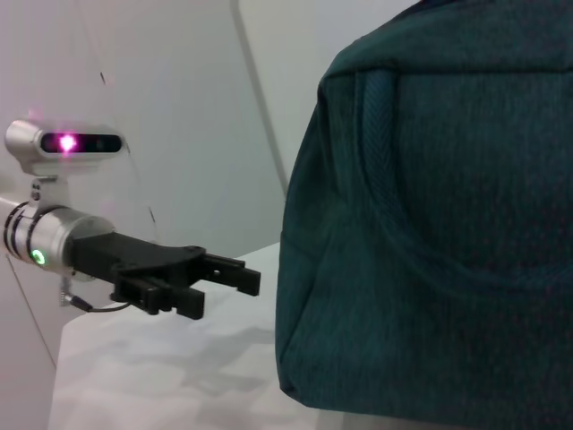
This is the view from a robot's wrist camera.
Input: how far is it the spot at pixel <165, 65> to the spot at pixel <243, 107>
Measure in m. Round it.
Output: 0.2 m
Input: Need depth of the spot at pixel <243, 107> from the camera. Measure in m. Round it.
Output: 1.4 m
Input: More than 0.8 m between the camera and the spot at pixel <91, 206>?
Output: yep
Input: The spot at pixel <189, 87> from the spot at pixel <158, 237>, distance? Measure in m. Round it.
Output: 0.4 m
